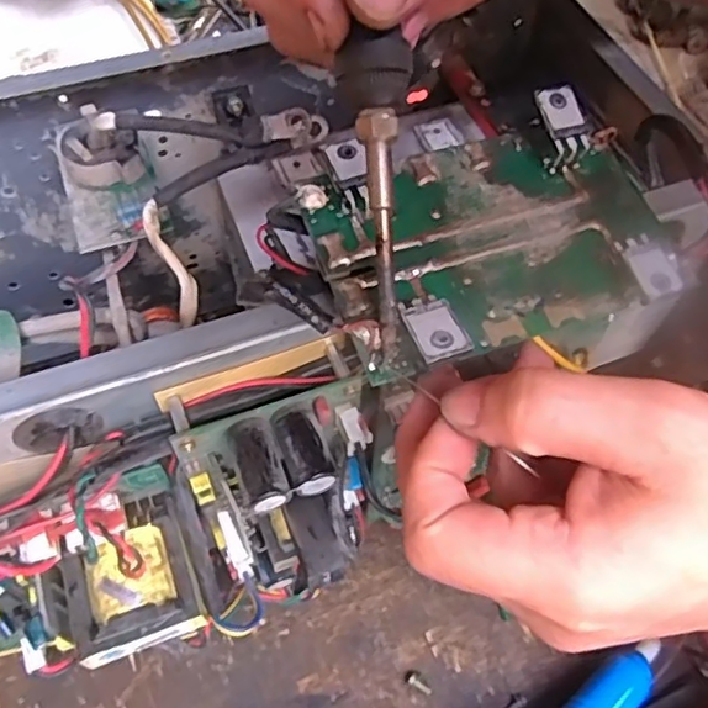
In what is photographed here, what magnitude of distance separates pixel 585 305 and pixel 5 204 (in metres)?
0.313

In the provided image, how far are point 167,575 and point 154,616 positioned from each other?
1.5 cm

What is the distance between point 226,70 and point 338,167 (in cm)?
15.9

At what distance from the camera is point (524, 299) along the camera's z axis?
0.789 feet

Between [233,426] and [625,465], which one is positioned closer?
[625,465]

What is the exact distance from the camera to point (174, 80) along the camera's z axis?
1.187 feet

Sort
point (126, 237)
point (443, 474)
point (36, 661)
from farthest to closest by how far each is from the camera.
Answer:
1. point (36, 661)
2. point (126, 237)
3. point (443, 474)

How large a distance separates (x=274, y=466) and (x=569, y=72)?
27.1 centimetres

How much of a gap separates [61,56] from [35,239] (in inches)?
9.64

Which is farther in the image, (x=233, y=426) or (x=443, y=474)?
(x=233, y=426)

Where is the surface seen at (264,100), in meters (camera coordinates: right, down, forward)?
(-0.050, -0.141, 0.388)

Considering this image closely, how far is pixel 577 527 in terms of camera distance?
7.10 inches

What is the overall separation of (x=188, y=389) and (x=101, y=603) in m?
0.083

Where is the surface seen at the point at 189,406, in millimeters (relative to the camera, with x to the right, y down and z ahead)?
(-62, 20, 263)

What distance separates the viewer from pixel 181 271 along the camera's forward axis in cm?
28.5

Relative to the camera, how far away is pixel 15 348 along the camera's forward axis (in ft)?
0.897

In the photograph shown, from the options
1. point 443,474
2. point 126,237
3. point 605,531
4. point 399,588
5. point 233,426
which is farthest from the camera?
point 399,588

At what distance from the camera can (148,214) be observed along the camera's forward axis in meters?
0.289

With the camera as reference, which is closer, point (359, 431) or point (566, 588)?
point (566, 588)

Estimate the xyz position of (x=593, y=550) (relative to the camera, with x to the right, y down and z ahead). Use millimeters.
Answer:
(60, 49, 176)

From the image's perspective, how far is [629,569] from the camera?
174mm

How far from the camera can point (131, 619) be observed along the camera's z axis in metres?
0.248

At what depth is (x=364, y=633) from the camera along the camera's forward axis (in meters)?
0.393
